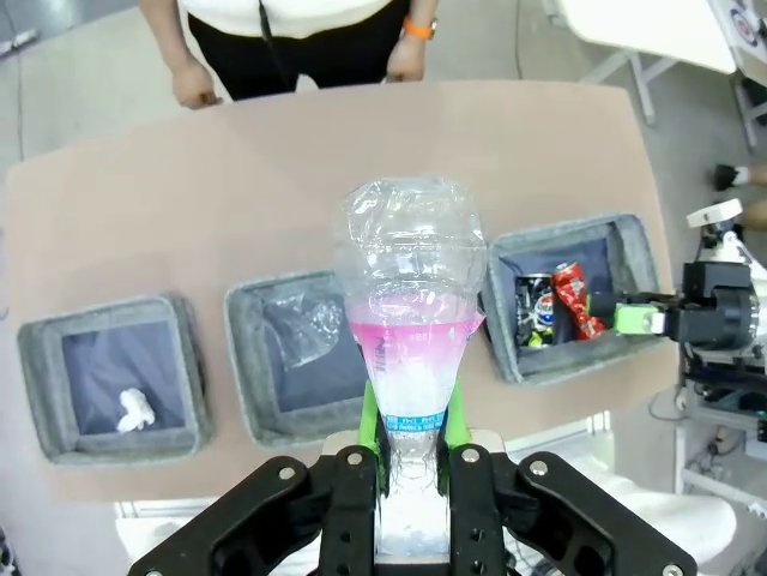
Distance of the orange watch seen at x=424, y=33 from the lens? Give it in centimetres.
62 cm
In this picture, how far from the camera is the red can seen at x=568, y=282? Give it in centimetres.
63 cm
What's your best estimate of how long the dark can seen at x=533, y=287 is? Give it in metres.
0.11 m
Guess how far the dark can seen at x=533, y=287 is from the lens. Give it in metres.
0.63 m
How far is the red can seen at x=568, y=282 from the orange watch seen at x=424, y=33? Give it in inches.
18 in
